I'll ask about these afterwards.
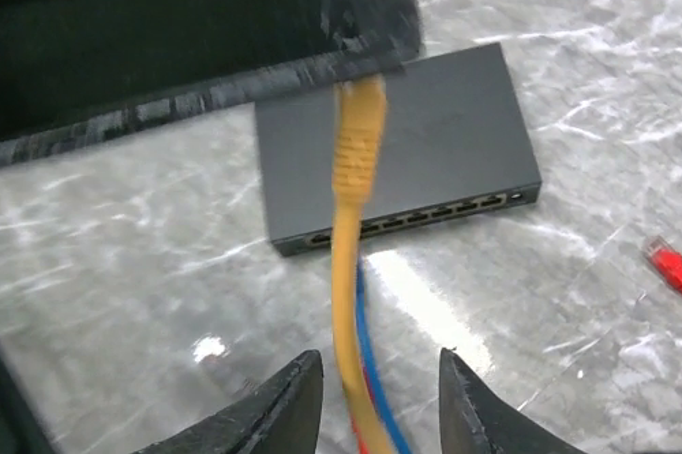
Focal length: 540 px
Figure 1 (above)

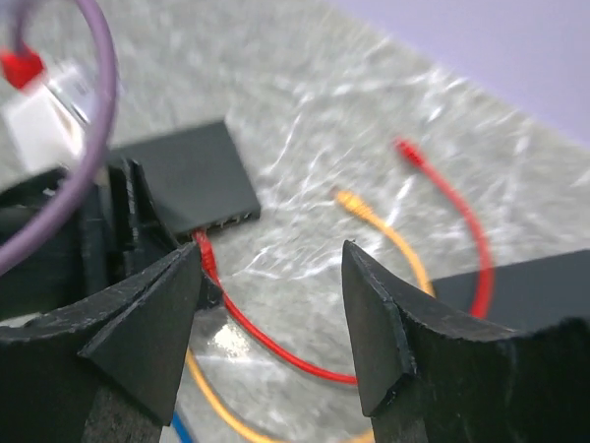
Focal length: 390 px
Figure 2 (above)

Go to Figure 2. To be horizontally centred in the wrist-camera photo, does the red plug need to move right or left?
Right.
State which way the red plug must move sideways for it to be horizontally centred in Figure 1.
Left.
